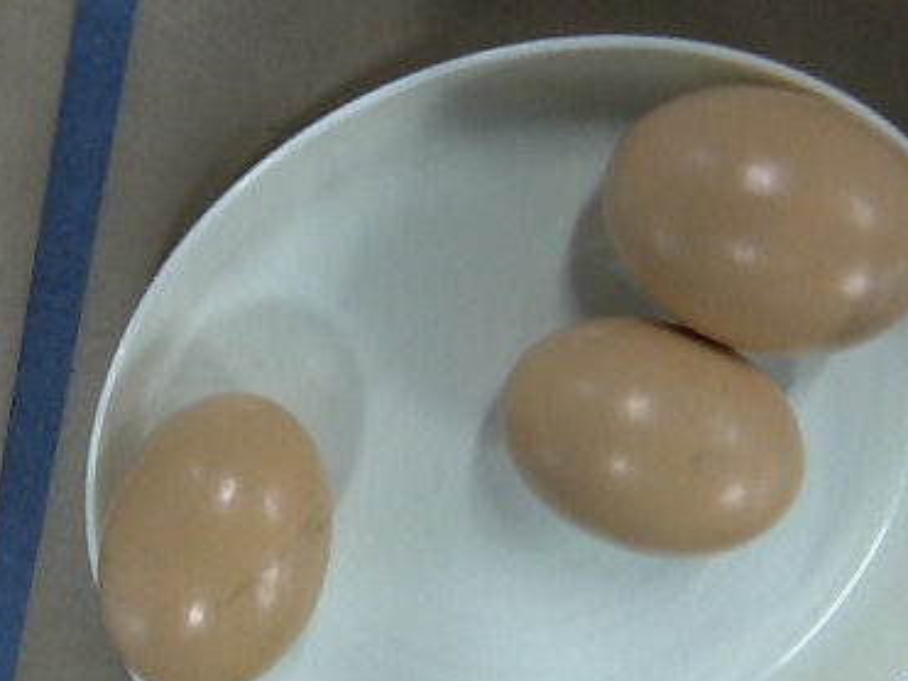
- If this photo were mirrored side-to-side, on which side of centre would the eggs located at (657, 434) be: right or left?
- left
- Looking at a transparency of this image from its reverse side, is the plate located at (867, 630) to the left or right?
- left
